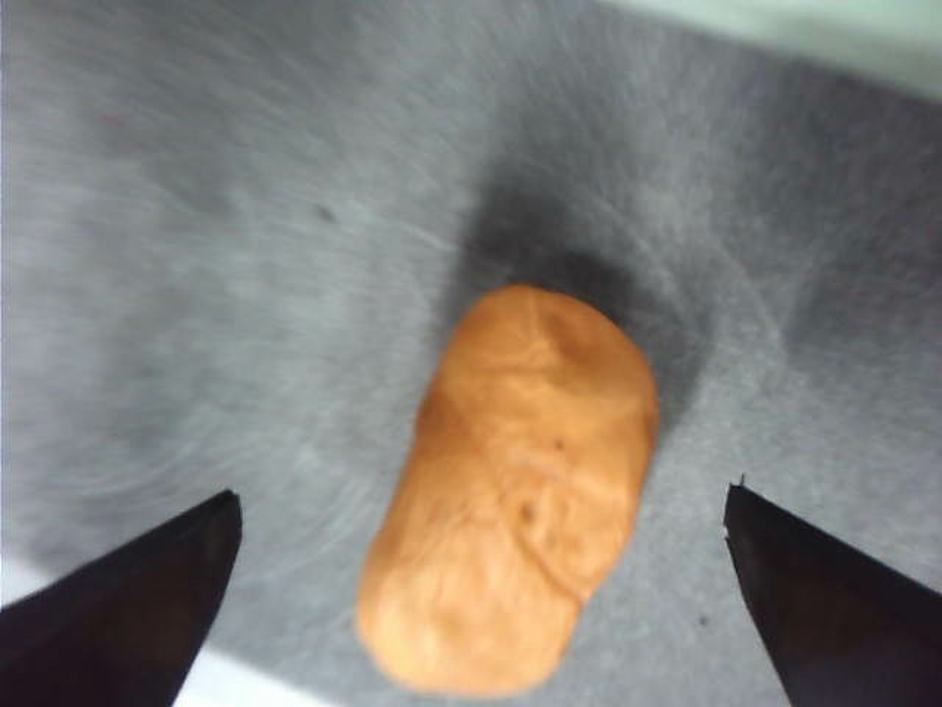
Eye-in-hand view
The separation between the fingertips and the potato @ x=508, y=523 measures 0.8 centimeters.
